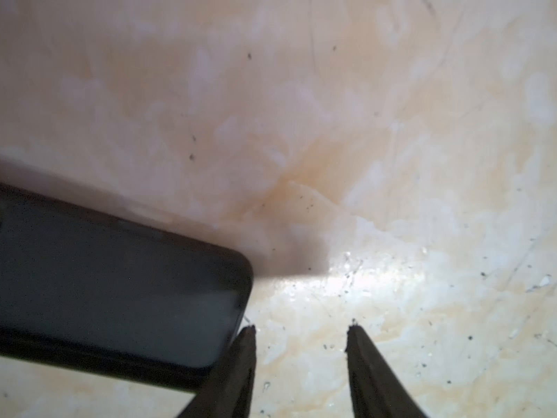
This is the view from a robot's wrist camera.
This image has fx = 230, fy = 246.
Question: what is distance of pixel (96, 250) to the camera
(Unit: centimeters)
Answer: Approx. 11.5cm.

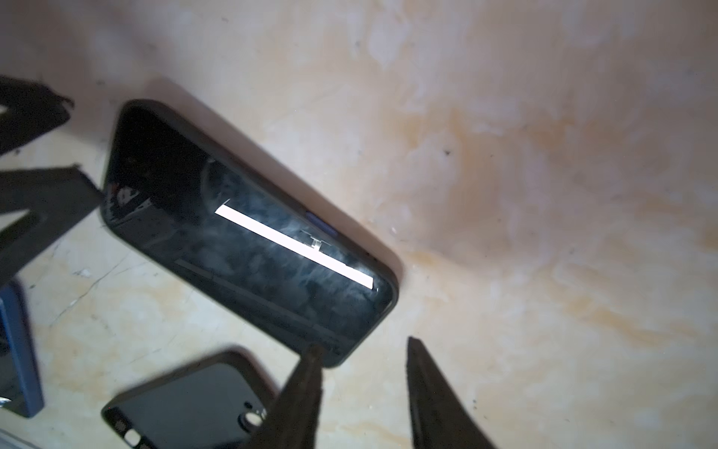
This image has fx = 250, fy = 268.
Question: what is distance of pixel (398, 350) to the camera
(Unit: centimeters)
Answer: Approx. 14.6cm.

